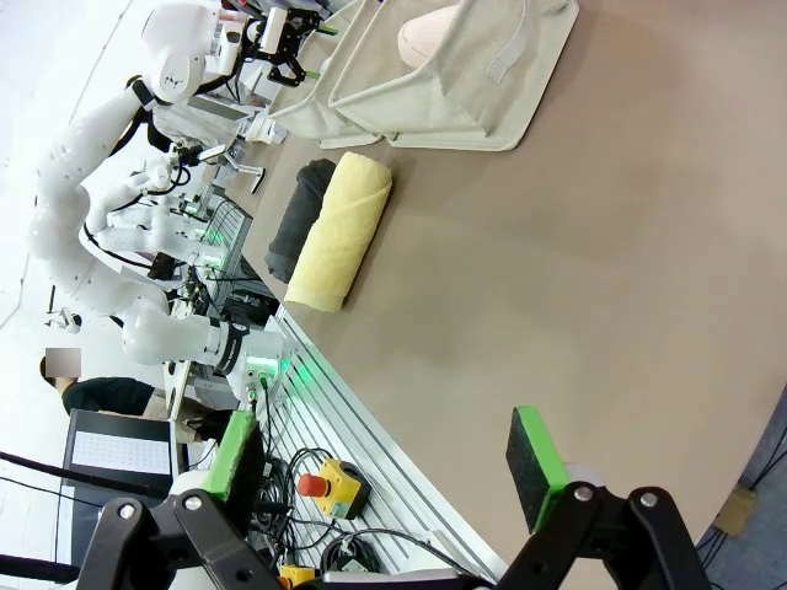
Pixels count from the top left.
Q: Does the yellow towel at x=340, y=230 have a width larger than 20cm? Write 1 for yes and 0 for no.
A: 0
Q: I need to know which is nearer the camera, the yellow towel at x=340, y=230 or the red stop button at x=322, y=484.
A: The yellow towel is the nearer one.
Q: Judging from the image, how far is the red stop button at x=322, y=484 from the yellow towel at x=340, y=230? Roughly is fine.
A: Approximately 39cm.
